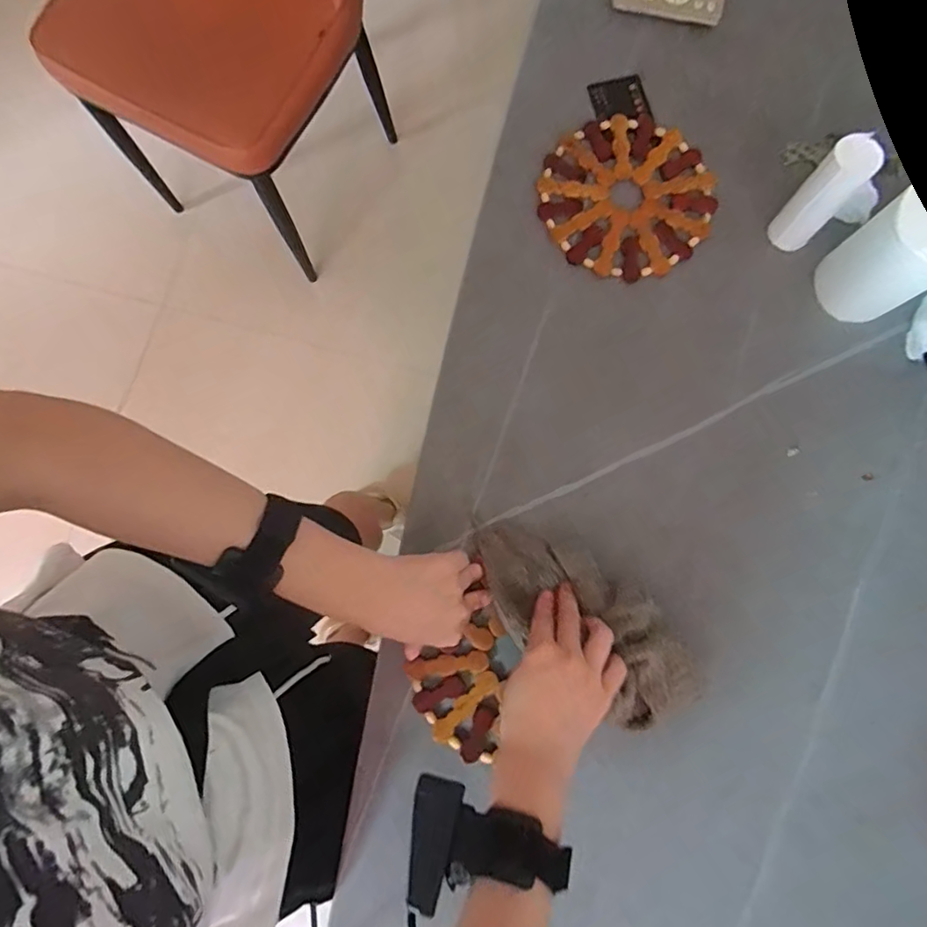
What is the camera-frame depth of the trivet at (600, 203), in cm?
51.6
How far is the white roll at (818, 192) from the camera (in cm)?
46.3
